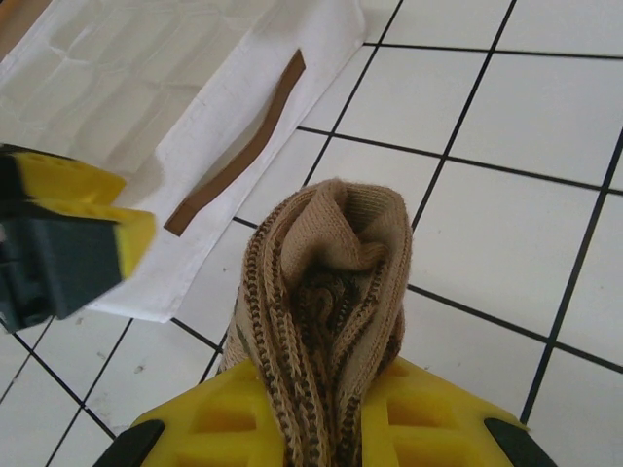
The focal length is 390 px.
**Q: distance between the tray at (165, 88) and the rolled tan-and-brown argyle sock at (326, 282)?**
They're about 28.5 centimetres apart.

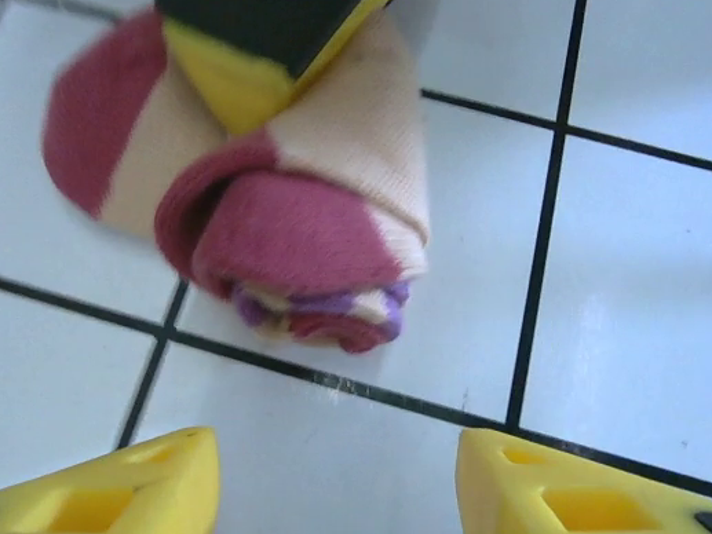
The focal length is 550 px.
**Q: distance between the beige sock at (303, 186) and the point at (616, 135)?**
They're about 12.6 centimetres apart.

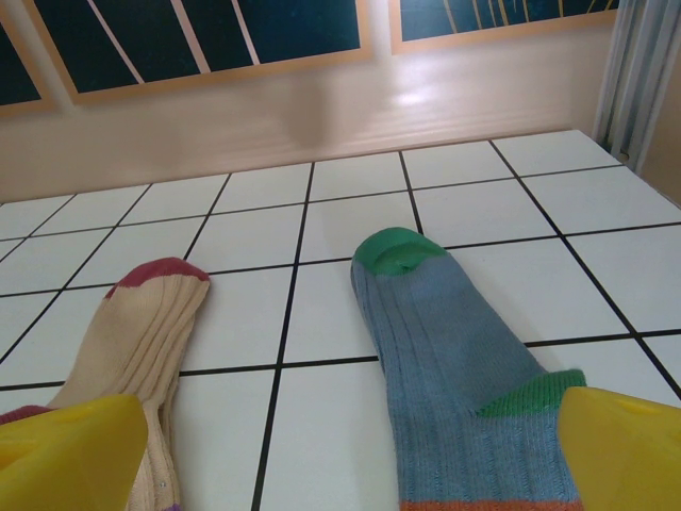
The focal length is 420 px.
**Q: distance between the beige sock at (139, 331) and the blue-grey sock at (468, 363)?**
They're about 20.4 centimetres apart.

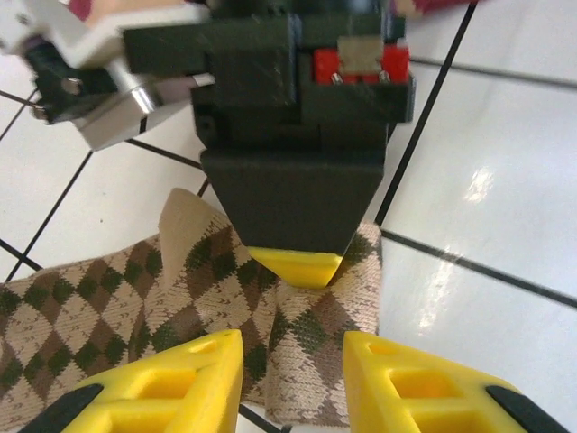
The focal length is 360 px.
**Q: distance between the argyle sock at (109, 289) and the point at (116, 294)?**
They're about 0.6 centimetres apart.

